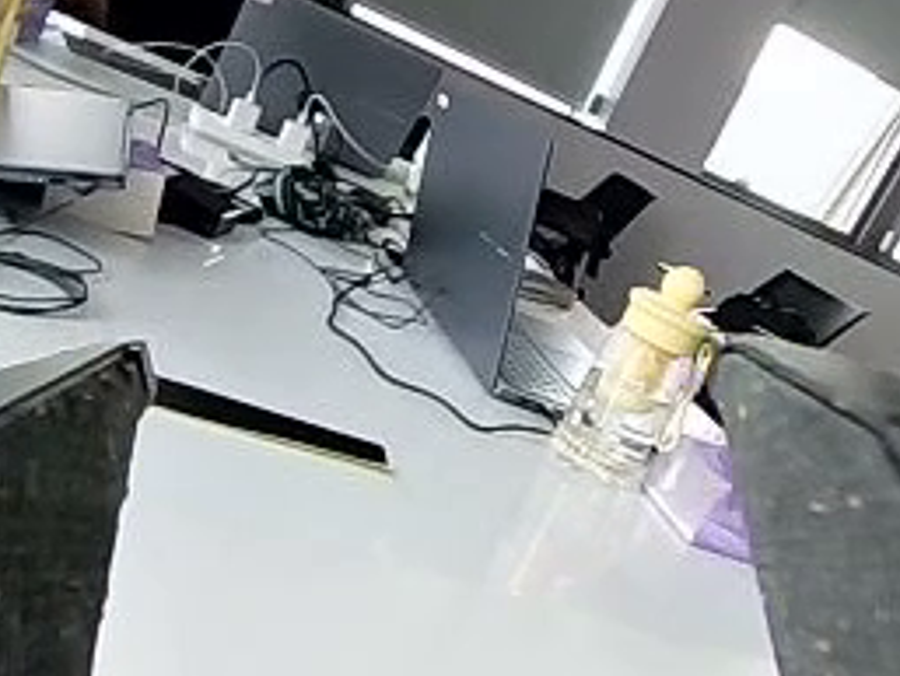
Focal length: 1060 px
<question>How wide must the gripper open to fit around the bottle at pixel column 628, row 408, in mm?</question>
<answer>79 mm</answer>
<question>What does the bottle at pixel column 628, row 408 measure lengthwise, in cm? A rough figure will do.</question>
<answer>18 cm</answer>
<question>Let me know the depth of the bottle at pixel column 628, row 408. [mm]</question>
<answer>848 mm</answer>
